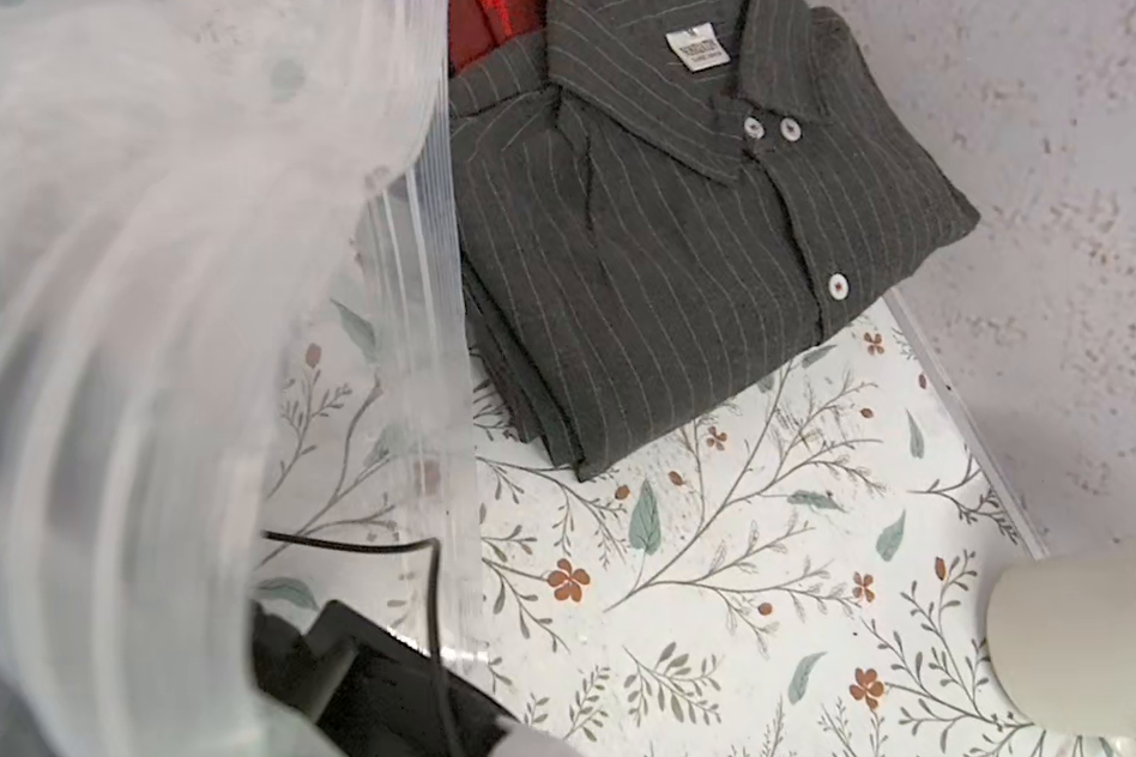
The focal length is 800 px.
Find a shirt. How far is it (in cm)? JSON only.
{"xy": [688, 212], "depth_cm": 37.6}
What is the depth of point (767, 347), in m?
0.38
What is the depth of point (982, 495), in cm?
45.5
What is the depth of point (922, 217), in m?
0.42
